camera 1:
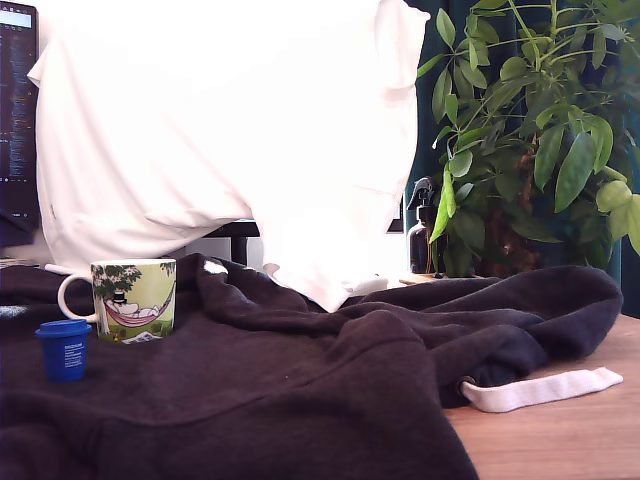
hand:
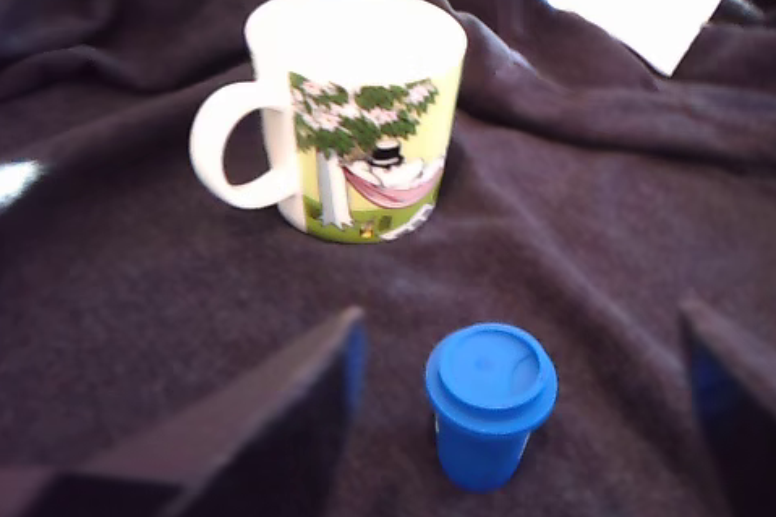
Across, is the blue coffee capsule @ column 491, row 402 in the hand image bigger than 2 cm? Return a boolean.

true

